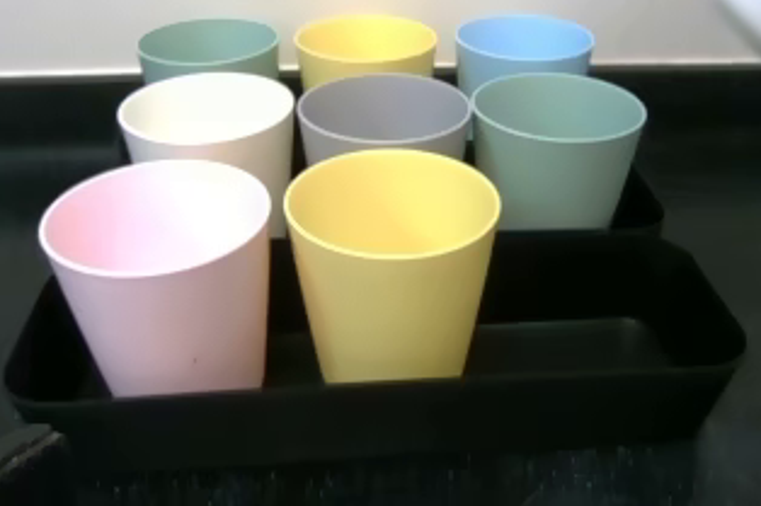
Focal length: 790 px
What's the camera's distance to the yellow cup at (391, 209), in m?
0.311 metres
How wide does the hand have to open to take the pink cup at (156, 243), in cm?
6.7 centimetres
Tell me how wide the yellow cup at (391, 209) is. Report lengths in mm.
64 millimetres
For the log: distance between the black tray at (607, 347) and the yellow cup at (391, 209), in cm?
11.8 centimetres
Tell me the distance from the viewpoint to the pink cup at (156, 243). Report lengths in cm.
30.1 centimetres
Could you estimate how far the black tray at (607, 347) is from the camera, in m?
0.348 metres
